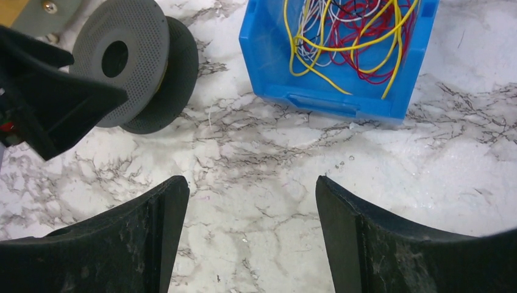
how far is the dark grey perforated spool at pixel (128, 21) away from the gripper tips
34.6 cm
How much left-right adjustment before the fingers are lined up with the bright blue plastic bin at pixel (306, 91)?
right: 5.3 cm
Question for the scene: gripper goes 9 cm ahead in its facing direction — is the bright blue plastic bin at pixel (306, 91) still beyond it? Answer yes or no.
yes
